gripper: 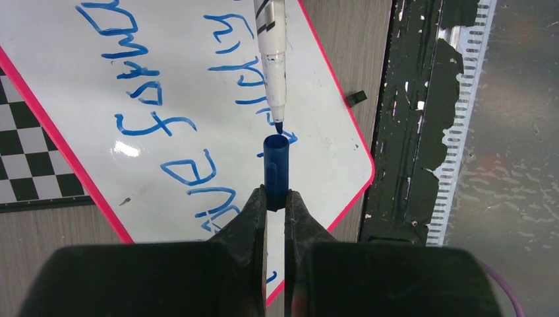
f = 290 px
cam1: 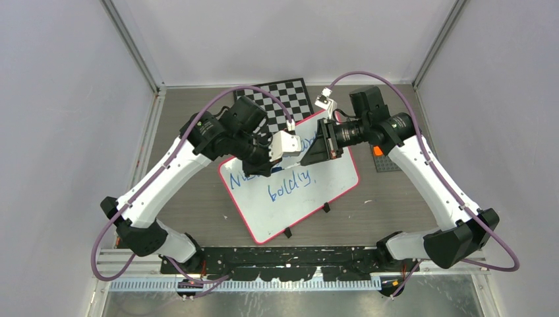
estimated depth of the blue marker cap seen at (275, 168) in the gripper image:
12.4cm.
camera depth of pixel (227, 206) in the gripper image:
24.4cm.
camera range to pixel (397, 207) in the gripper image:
43.3cm.
